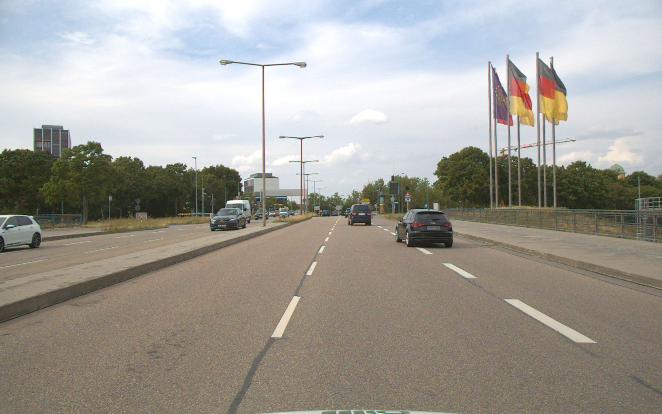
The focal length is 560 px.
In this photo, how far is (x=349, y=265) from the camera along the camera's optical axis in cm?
1463

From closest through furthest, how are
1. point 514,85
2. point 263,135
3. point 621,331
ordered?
point 621,331 → point 263,135 → point 514,85

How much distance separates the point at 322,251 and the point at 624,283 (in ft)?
32.4

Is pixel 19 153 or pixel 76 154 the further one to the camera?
pixel 19 153

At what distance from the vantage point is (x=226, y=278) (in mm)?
11520

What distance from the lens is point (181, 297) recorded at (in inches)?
354

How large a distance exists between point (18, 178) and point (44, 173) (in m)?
3.27

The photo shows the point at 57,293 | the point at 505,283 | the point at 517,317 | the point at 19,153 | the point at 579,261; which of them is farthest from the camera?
the point at 19,153

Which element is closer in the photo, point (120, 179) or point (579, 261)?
point (579, 261)

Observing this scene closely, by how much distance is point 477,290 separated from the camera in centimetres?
1016

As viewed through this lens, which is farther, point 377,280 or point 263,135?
point 263,135

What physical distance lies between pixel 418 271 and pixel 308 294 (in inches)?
175

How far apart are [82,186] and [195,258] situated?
198 feet

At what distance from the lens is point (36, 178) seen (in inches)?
2928

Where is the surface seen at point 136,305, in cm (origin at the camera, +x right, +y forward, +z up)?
(-299, 831, -144)

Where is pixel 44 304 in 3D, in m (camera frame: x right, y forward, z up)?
(-4.19, 8.01, -1.38)

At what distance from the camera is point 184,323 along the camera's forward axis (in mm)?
7005

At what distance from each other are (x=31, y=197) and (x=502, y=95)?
6531 cm

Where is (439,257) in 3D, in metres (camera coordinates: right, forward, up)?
(3.12, 16.92, -1.55)

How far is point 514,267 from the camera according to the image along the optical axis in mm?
14159

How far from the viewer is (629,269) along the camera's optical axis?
40.2 feet

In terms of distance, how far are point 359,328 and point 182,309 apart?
8.91 ft

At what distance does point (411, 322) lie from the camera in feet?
23.7
